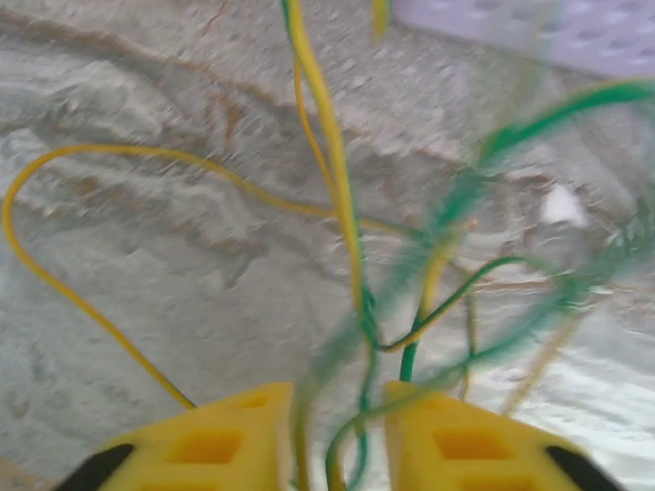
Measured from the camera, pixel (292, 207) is 5 in away.
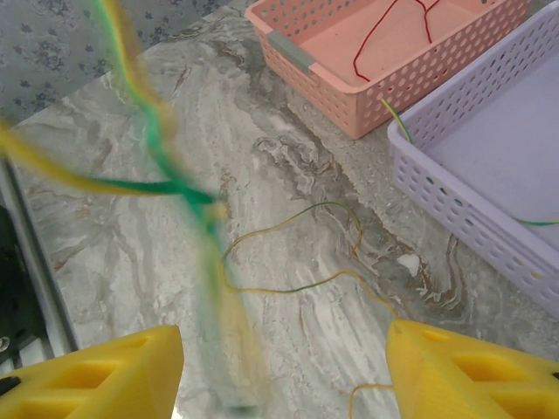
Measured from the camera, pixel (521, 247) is 9 in away.
